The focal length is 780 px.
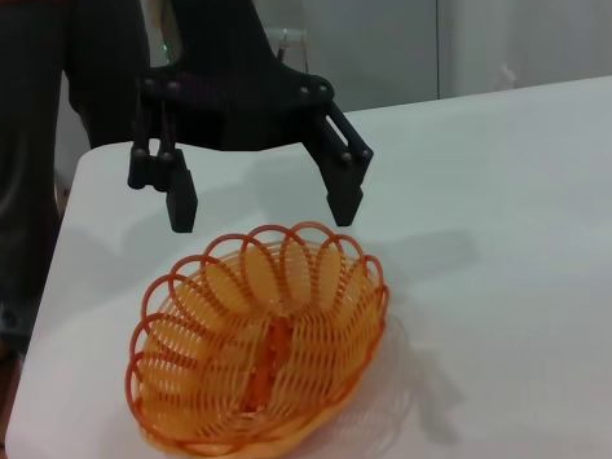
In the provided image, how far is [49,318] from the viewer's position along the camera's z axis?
54.6 cm

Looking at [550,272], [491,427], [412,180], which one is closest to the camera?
[491,427]

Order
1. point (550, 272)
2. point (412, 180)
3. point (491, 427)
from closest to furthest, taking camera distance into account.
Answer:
point (491, 427) → point (550, 272) → point (412, 180)

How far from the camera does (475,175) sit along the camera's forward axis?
26.42 inches

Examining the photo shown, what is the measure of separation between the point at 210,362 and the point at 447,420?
0.14 m

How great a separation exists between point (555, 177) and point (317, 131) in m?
0.35

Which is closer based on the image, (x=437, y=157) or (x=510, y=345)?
(x=510, y=345)

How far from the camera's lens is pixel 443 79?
206.2cm

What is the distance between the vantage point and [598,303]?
20.14 inches

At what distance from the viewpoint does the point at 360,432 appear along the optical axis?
0.43 m

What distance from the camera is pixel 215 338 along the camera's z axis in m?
0.48

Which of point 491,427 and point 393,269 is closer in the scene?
point 491,427

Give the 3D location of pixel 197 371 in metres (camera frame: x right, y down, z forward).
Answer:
(-0.062, 0.082, 0.457)

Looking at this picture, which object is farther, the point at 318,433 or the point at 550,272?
the point at 550,272

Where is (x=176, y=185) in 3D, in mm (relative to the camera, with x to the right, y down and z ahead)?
(-56, -19, 344)

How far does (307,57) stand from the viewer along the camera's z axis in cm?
197.6

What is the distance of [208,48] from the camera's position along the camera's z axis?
0.38 m

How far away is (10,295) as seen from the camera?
1410 millimetres

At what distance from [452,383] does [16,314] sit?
1167 mm

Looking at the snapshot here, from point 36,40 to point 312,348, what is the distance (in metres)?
0.85

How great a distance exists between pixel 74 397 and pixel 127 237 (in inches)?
6.96

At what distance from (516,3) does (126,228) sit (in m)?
1.11

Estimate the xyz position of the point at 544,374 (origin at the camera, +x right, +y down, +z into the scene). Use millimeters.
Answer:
(141, 86, 460)
